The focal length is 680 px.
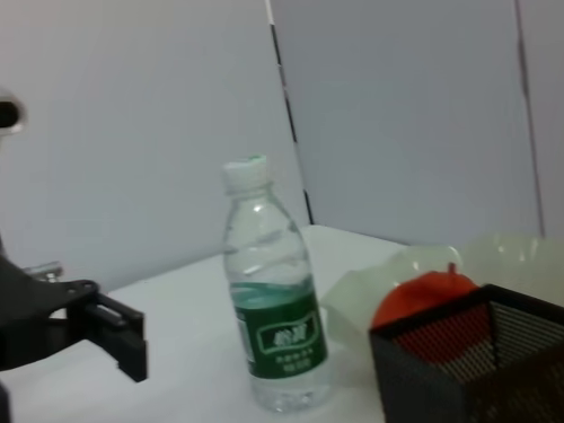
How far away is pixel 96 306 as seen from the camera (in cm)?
39.1

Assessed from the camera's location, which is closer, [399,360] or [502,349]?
[399,360]

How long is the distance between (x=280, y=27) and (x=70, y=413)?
560 millimetres

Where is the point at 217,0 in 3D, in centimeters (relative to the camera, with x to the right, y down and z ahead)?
(-8.3, -26.8, 87.7)

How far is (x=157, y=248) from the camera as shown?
0.89 meters

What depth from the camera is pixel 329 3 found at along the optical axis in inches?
31.16

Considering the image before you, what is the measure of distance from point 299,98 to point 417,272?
39.6cm

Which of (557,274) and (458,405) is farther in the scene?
(557,274)

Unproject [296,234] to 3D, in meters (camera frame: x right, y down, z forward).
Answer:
(0.010, 0.015, 0.464)

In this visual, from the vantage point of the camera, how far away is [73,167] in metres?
0.83

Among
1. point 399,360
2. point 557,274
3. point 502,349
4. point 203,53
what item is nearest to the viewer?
point 399,360

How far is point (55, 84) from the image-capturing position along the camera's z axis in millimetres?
813

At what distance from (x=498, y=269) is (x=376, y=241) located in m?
0.27

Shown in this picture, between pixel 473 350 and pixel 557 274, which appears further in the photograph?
pixel 557 274

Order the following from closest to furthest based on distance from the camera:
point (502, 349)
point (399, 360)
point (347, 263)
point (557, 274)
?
point (399, 360), point (502, 349), point (557, 274), point (347, 263)

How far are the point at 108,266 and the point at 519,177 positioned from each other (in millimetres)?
511

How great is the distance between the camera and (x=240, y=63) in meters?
0.90

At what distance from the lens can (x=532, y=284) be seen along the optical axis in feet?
1.79

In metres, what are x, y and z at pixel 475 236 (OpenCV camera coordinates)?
(0.193, 0.025, 0.690)

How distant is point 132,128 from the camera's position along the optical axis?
856 millimetres

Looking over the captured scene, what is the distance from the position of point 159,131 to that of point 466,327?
606 millimetres

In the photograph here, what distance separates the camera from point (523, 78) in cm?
58.7

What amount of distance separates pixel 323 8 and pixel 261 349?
0.48 m
